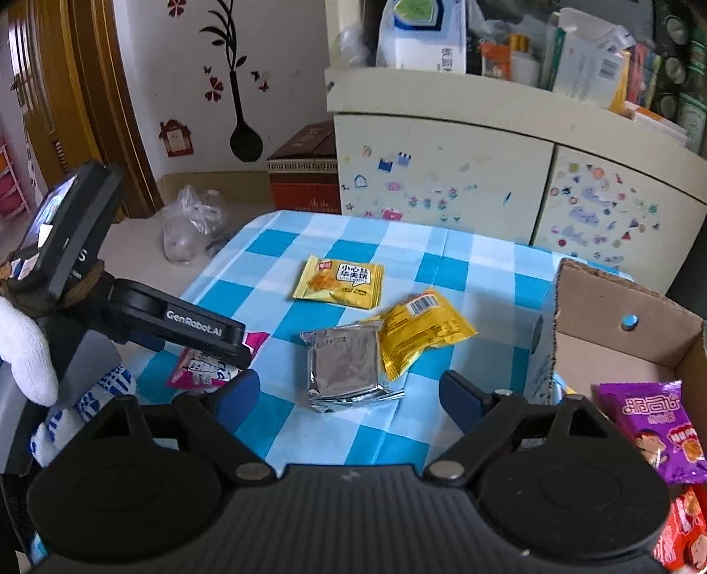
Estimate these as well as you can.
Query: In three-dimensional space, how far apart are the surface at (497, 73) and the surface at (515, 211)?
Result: 17.0 centimeters
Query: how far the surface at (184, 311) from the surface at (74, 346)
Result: 7.3 centimeters
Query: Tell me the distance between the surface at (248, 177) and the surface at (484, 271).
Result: 91.7 centimeters
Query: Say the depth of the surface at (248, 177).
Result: 102.5 centimeters
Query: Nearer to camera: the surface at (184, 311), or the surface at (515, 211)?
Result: the surface at (184, 311)
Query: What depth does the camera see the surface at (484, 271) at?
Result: 34.7 centimeters
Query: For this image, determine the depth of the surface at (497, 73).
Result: 27.4 centimeters
